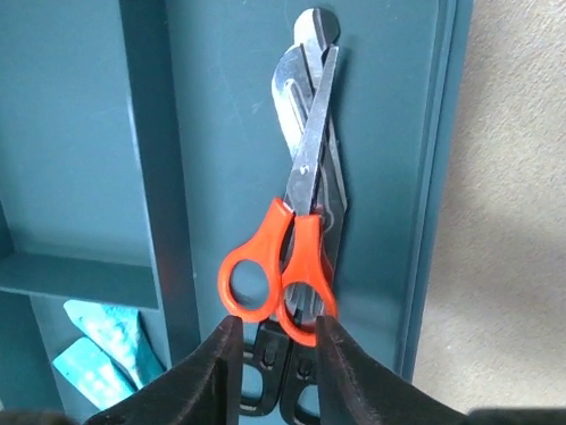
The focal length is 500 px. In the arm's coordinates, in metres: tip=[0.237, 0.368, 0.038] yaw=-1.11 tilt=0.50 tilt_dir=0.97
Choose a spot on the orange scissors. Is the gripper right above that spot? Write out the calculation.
Orange scissors: at (259, 251)
Going straight down, the gripper lands at: (292, 297)
Offset right in the image ≈ -0.011 m
Offset up in the image ≈ 0.017 m
Image right, in the arm's axes = (cos(yaw), sin(yaw)) = (cos(-1.11), sin(-1.11)) = (0.445, -0.896)
Image up, in the arm's axes = (-sin(yaw), cos(yaw)) = (0.896, 0.445)
Move = offset right · image right + offset up · image up = -0.011 · (0.445, -0.896) + 0.017 · (0.896, 0.445) = (0.010, 0.017) m
Goal = tip + move = (0.237, 0.368) + (0.010, 0.017) = (0.247, 0.385) m
Length of the move = √(0.010² + 0.017²) = 0.01972 m
Lined up (within 0.02 m)? 0.01972 < 0.02, so yes
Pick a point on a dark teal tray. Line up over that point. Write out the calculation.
Dark teal tray: at (78, 103)
Going straight down, the gripper lands at: (292, 297)
Offset right in the image ≈ -0.070 m
Offset up in the image ≈ 0.059 m
Image right, in the arm's axes = (cos(yaw), sin(yaw)) = (cos(-1.11), sin(-1.11)) = (0.445, -0.896)
Image up, in the arm's axes = (-sin(yaw), cos(yaw)) = (0.896, 0.445)
Move = offset right · image right + offset up · image up = -0.070 · (0.445, -0.896) + 0.059 · (0.896, 0.445) = (0.022, 0.089) m
Goal = tip + move = (0.237, 0.368) + (0.022, 0.089) = (0.259, 0.457) m
Length of the move = √(0.022² + 0.089²) = 0.092 m
Lined up already (within 0.02 m)? 0.092 ≥ 0.02, so no
